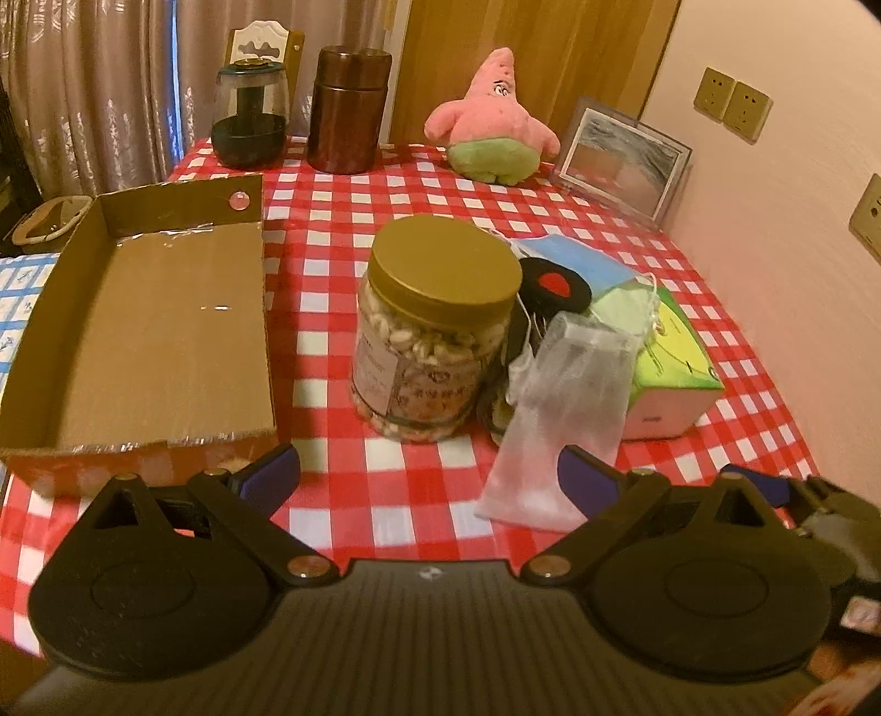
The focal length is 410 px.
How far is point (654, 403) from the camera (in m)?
0.284
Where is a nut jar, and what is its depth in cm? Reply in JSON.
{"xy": [439, 284], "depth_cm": 22.0}
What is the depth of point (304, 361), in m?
0.334
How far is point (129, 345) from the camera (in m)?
0.297
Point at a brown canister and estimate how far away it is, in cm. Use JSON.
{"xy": [350, 93], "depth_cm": 49.1}
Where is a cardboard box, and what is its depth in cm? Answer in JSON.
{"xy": [677, 384], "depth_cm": 27.1}
